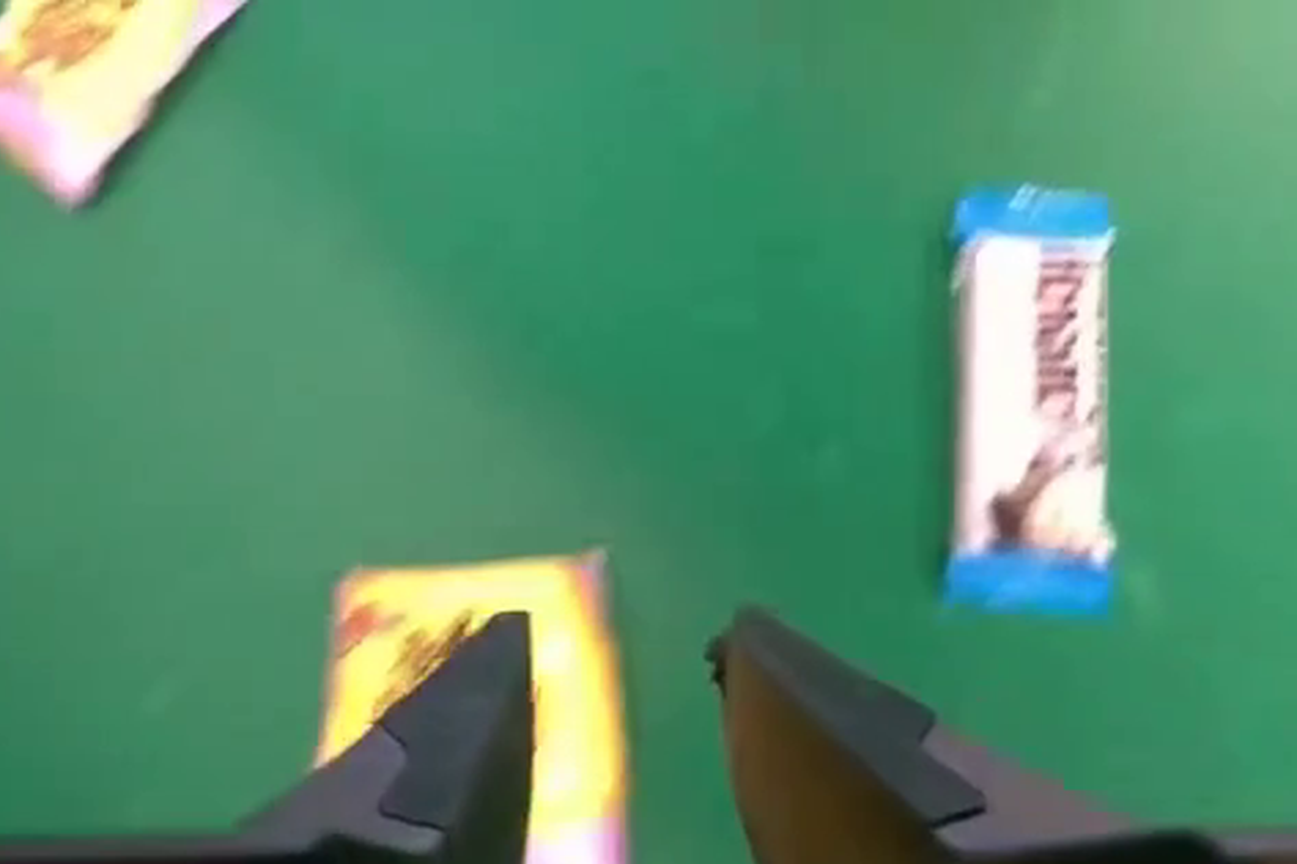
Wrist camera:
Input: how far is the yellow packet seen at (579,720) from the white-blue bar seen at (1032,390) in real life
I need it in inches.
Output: approximately 4.9 in
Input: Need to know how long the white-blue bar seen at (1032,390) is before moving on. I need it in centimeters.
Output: approximately 10.0 cm
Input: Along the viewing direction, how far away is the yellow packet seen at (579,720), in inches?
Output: approximately 8.1 in
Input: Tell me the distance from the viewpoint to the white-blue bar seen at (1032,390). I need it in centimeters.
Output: approximately 19.5 cm
